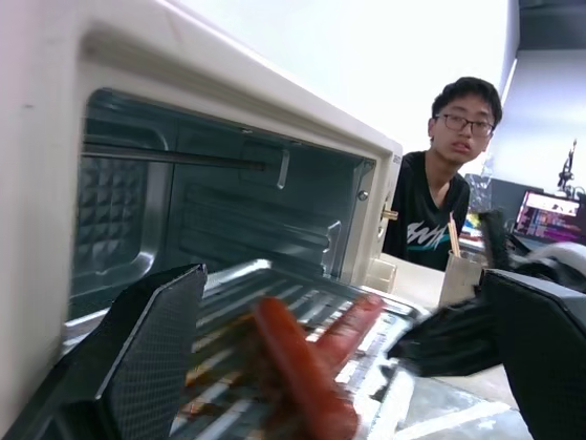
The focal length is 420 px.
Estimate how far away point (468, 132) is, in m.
1.03
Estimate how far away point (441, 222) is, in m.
1.18
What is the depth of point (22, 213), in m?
0.08
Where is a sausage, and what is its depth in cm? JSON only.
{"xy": [338, 343], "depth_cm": 24.0}
